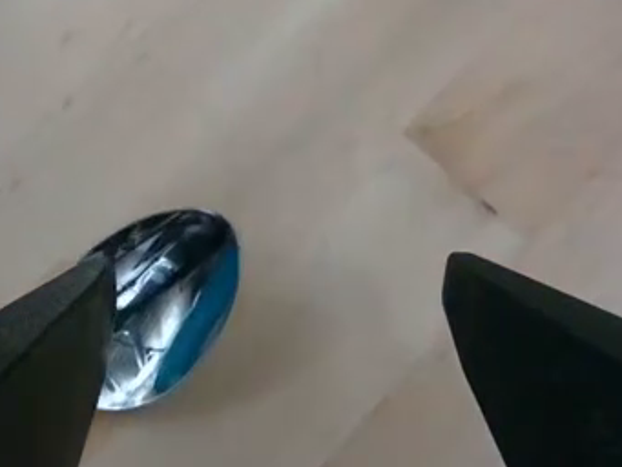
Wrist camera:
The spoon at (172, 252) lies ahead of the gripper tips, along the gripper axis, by 1.1 in.
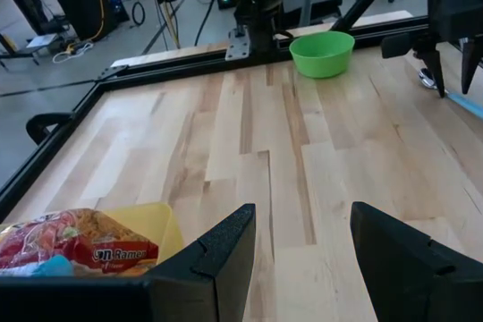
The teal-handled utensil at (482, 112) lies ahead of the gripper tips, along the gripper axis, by 11.2 in.
